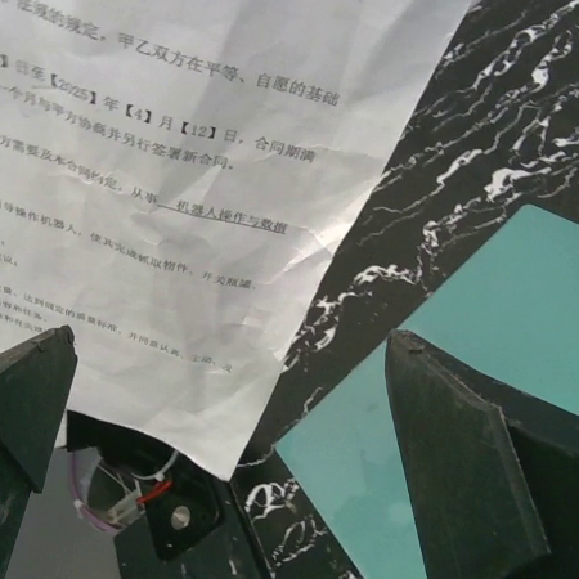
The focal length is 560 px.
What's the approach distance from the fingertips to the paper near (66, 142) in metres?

About 0.049 meters.

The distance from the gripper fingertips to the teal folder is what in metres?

About 0.356 meters.

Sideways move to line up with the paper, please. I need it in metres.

Left by 0.045 meters.

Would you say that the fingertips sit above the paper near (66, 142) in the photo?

No.

